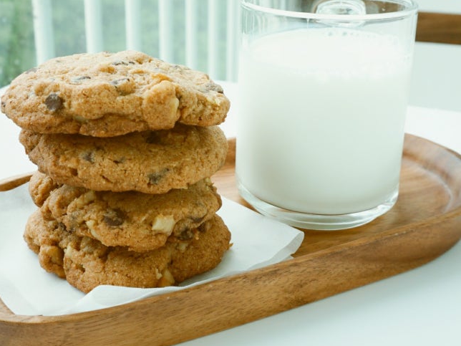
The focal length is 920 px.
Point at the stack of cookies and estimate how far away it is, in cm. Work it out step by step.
Location: (122, 169)
Endpoints: (85, 55), (158, 285)
Apparent size = sqrt((158 - 85)^2 + (285 - 55)^2) = 241 px
Real size: about 9.1 cm
Distance from the camera = focal length * real size / apparent size = 920 * 9.1 / 241 = 34.7 cm
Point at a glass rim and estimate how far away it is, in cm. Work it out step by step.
Location: (331, 16)
Endpoints: (240, 1), (416, 6)
Apparent size = sqrt((416 - 240)^2 + (6 - 1)^2) = 176 px
Real size: about 7.6 cm
Distance from the camera = focal length * real size / apparent size = 920 * 7.6 / 176 = 39.7 cm
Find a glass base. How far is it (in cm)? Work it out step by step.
Location: (318, 218)
Endpoints: (240, 195), (386, 211)
Apparent size = sqrt((386 - 240)^2 + (211 - 195)^2) = 147 px
Real size: about 6.4 cm
Distance from the camera = focal length * real size / apparent size = 920 * 6.4 / 147 = 40.1 cm
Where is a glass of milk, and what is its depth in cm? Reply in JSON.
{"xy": [323, 104], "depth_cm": 38.2}
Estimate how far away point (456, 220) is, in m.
0.386
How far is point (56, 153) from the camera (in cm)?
34.1
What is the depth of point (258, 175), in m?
0.408
